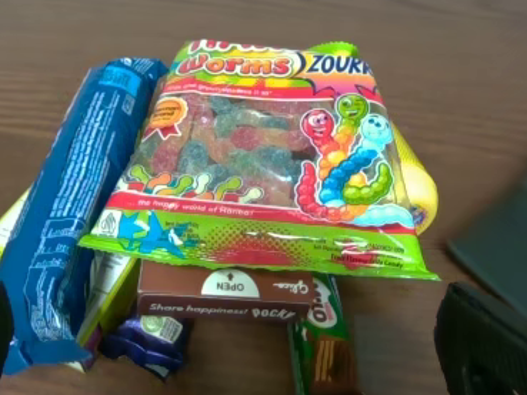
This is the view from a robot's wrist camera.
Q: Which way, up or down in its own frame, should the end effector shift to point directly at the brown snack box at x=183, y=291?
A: down
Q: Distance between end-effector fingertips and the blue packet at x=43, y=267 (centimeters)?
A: roughly 11.2 cm
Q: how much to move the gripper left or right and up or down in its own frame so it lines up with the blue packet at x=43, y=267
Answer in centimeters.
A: left 7.0 cm and down 5.3 cm
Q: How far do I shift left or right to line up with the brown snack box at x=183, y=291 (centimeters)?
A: left 1.5 cm
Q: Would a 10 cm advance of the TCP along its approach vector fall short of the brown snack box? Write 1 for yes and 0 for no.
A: 0
